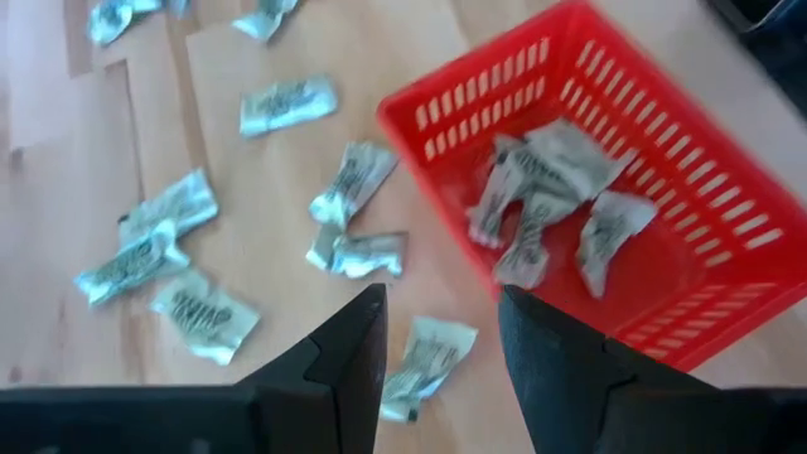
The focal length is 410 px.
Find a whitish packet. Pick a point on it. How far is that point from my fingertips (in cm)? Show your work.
Where the fingertips would meet: pixel (445, 302), depth ≈ 11.0 cm
Whitish packet: pixel (623, 213), depth ≈ 18.8 cm
Ahead = object depth − fingertip depth = 18.8 − 11.0 = 7.8 cm
Right of the fingertips ≈ 9.0 cm
Down from the fingertips ≈ -2.7 cm
Total distance = √(ahead² + right² + down²) = √(7.8² + 9.0² + (-2.7)²) = 12.2 cm
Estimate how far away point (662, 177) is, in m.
0.191
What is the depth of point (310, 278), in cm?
21.8
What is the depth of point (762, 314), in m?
0.136
